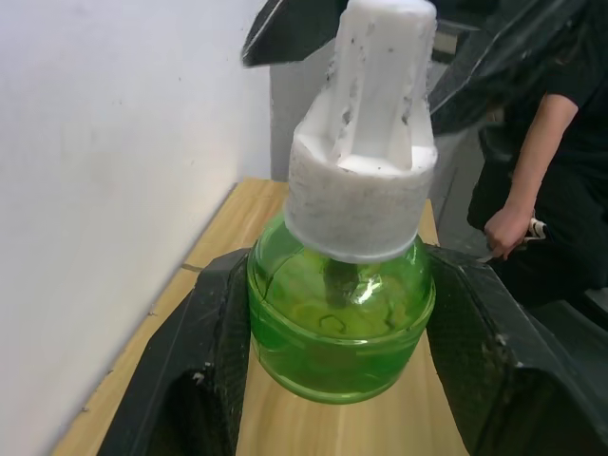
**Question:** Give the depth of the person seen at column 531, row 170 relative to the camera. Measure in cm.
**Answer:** 78.1 cm

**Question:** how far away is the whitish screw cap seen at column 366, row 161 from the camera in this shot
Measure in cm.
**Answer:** 5.9 cm

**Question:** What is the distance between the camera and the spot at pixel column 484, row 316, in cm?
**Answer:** 6.3 cm

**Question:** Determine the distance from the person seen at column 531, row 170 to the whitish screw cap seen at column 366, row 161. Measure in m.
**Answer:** 0.867 m

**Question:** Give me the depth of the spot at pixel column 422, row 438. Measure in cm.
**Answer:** 27.0 cm

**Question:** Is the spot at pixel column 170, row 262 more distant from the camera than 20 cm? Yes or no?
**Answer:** Yes

